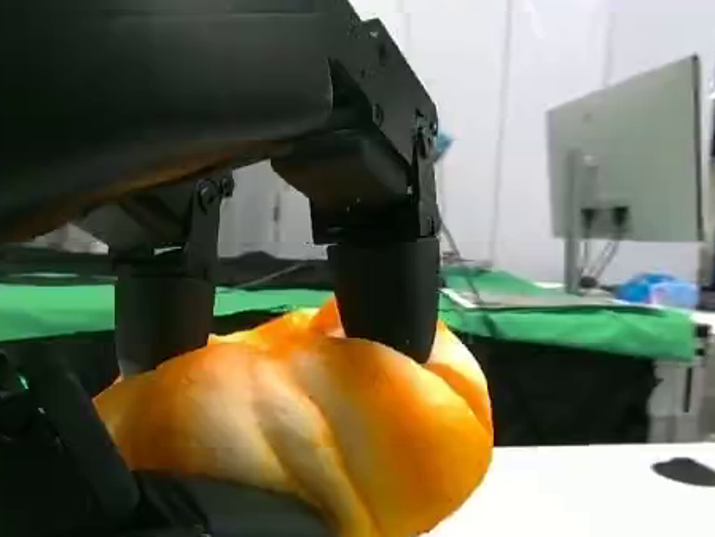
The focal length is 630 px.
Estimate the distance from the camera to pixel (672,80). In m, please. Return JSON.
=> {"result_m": 1.27}
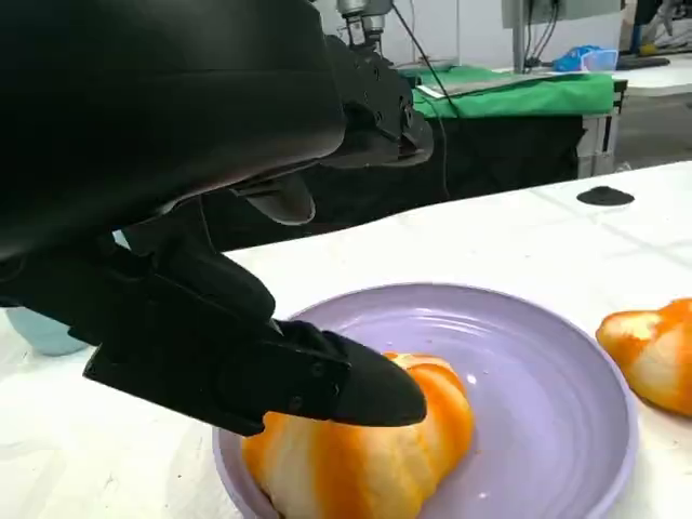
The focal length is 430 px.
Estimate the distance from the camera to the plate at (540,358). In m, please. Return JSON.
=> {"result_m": 0.24}
